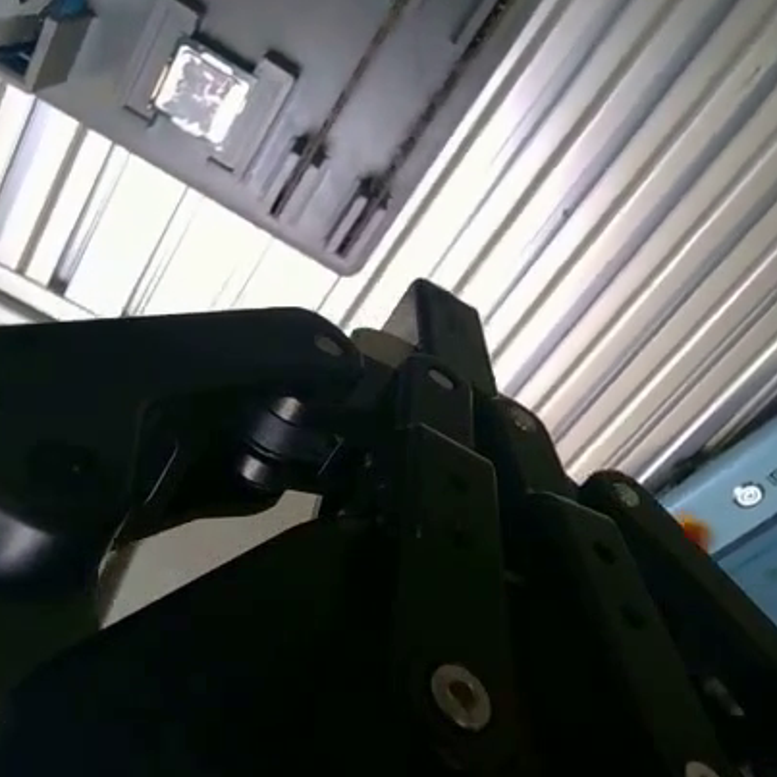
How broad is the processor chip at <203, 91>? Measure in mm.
About 36 millimetres.
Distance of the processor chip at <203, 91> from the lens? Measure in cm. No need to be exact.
Its depth is about 33 centimetres.
